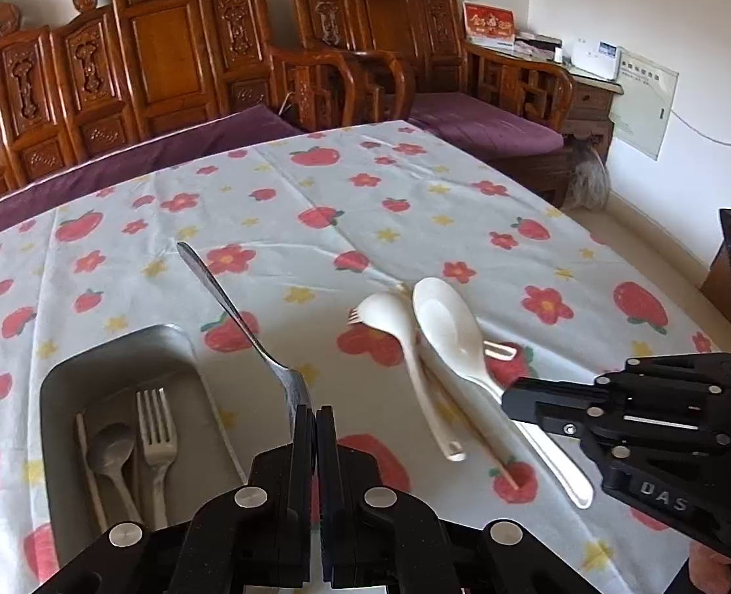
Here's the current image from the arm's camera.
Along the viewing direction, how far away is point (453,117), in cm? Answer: 110.6 cm.
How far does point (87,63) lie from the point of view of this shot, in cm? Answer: 84.7 cm.
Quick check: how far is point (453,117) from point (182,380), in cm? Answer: 110.1 cm.
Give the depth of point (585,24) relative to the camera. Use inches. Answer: 51.6 in.
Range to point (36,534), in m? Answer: 0.173 m.
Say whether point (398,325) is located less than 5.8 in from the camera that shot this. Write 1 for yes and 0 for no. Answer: 0
